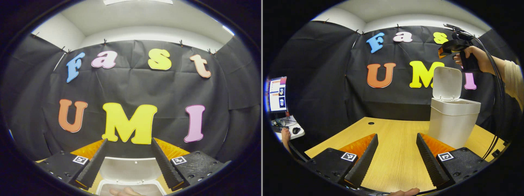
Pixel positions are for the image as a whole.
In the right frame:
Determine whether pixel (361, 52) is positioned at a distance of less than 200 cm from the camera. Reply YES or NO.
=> YES.
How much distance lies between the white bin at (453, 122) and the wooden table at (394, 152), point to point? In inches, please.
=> About 11.1 in apart.
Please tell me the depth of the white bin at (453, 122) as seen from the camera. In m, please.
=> I'd say 0.229 m.
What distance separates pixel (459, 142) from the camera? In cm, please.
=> About 23.2 cm from the camera.
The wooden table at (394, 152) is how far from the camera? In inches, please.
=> Looks like 12.4 in.
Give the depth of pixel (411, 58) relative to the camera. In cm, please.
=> 73.6 cm.
